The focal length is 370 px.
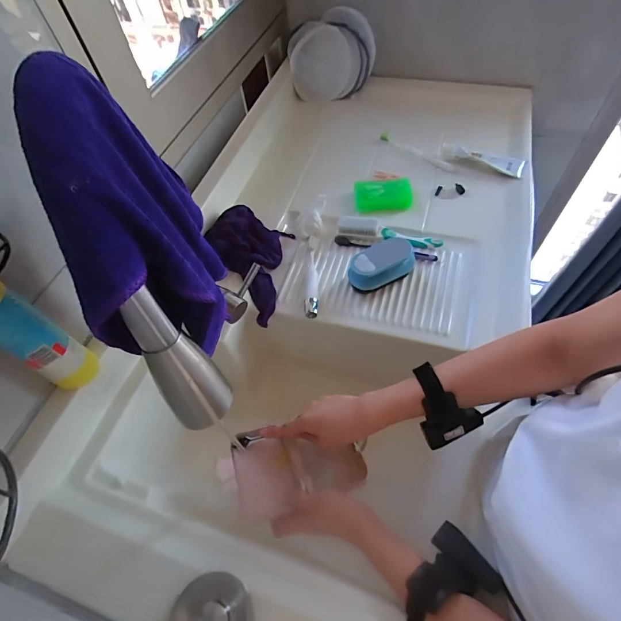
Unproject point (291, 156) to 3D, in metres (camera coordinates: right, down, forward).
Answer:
(-0.064, -0.509, 1.229)

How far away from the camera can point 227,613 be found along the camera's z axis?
0.382 m

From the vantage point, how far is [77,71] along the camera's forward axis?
0.229 metres

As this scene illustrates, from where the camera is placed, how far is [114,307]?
0.750 ft

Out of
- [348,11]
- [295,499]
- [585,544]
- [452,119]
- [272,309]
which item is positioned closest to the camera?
[585,544]

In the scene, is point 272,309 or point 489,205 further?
point 489,205

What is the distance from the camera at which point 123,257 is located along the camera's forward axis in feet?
0.719

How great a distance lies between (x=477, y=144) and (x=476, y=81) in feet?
0.652

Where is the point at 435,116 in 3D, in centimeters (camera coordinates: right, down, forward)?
(34.0, -52.8, 101.0)

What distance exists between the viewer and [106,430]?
52.3 centimetres

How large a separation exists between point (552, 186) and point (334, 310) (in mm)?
1039

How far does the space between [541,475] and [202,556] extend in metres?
0.360

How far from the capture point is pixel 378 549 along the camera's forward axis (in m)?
0.421

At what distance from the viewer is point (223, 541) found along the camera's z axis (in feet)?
1.440

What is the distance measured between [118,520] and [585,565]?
473 millimetres

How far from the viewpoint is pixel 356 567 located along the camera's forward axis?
1.530ft

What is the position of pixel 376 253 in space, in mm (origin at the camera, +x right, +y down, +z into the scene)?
(107, -92, 604)

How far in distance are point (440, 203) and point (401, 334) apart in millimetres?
306

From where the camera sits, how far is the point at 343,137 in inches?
45.02

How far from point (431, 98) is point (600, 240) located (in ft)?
1.862

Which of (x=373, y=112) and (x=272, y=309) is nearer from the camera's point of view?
(x=272, y=309)

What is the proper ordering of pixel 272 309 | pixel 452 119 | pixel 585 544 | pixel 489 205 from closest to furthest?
pixel 585 544
pixel 272 309
pixel 489 205
pixel 452 119

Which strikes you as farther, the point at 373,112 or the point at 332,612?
the point at 373,112
